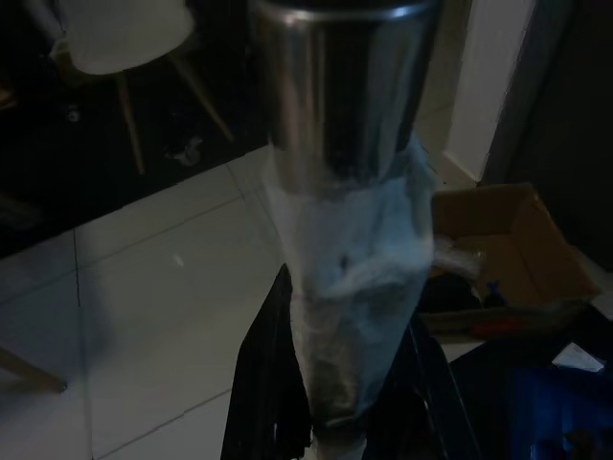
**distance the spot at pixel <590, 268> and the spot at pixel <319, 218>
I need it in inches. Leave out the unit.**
44.8

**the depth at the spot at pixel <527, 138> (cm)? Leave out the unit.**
97.3

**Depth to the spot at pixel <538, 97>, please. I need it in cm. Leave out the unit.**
89.8

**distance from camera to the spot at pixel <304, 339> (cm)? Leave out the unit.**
6.2

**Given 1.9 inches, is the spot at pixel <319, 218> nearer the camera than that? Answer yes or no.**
no

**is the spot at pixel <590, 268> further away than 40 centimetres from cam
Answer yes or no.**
yes

